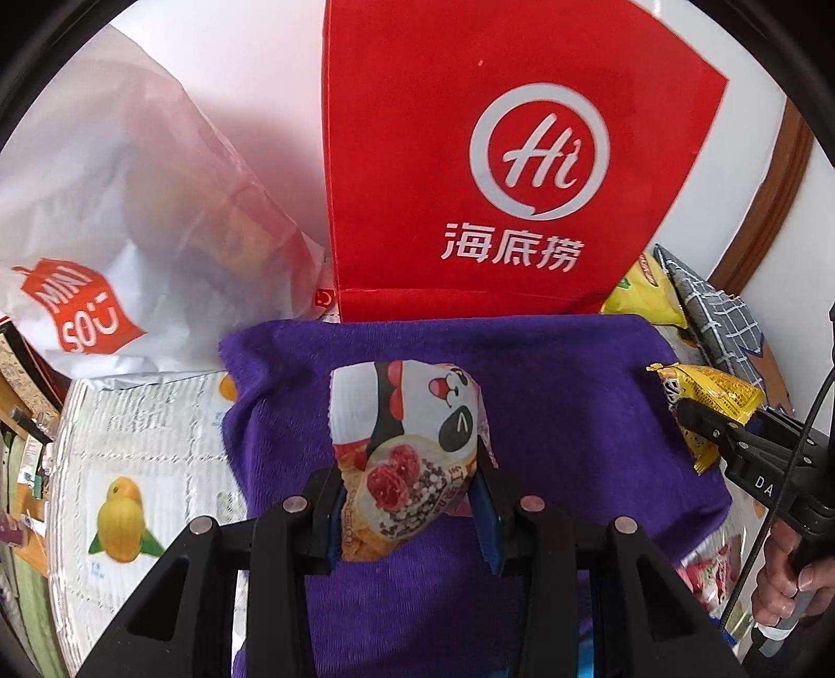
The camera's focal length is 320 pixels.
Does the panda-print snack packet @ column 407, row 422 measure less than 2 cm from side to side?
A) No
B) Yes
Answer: A
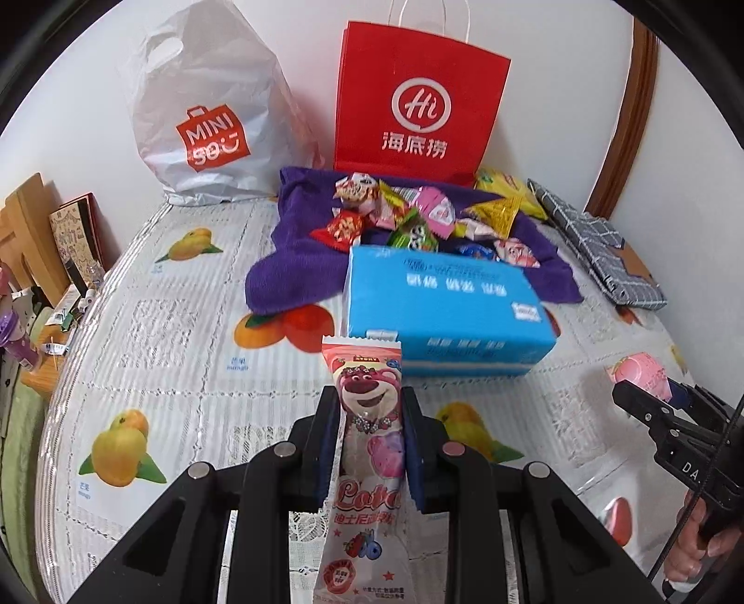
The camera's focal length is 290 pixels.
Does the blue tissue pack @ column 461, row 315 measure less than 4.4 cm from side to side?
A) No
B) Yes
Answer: A
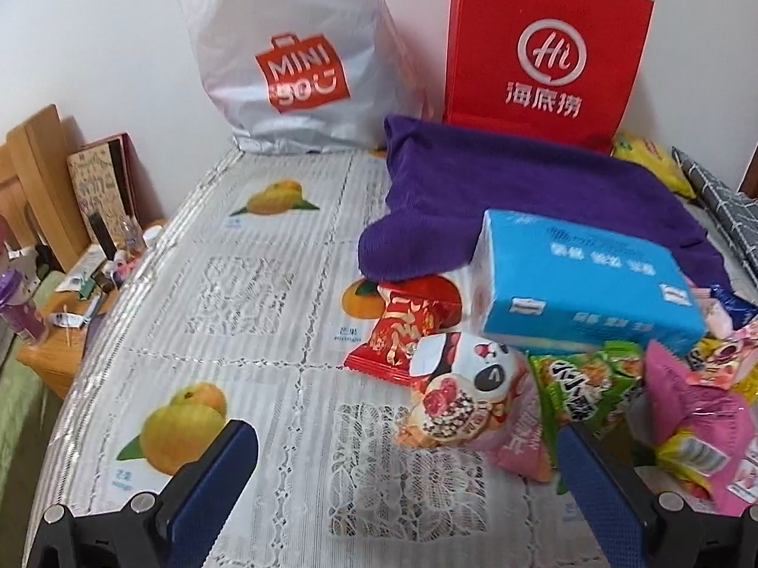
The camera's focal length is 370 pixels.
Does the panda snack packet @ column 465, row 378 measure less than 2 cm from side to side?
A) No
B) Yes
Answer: A
